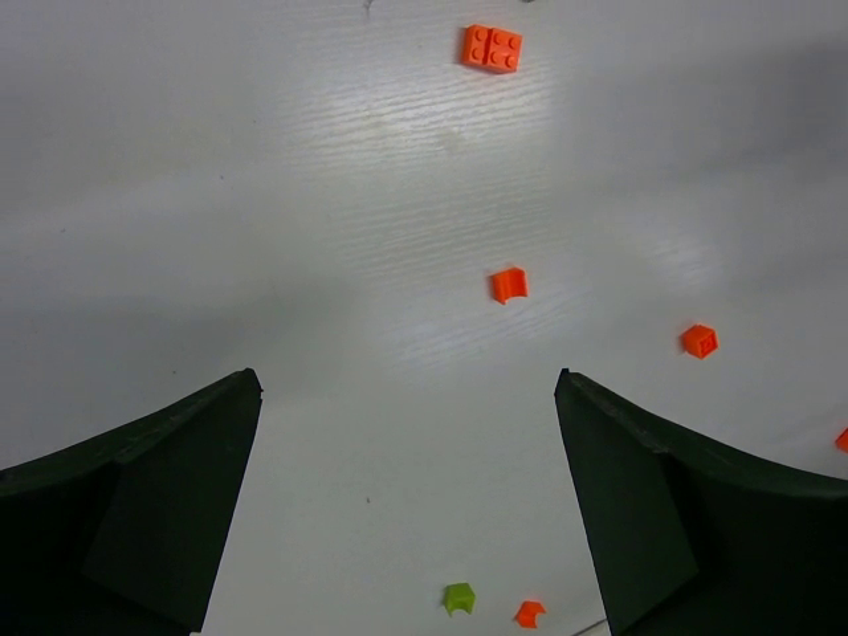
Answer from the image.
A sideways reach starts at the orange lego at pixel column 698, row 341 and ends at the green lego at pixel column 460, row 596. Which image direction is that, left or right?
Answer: Left
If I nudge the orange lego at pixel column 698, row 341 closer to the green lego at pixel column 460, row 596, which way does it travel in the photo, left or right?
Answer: Left
